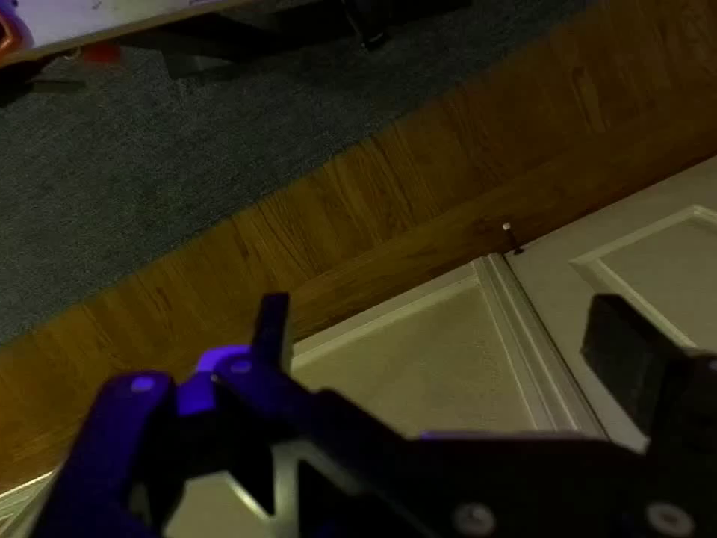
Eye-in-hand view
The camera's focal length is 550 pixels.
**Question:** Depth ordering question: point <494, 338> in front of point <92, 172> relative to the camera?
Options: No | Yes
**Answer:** Yes

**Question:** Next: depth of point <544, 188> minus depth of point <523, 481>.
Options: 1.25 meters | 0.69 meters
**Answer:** 1.25 meters

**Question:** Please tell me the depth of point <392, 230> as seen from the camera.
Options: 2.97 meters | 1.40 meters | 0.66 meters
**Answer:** 1.40 meters

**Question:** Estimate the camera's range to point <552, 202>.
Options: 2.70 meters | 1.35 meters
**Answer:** 1.35 meters

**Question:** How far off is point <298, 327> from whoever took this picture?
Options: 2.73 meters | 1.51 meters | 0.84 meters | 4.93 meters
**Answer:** 1.51 meters

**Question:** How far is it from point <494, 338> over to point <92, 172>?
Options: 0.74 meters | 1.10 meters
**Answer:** 1.10 meters

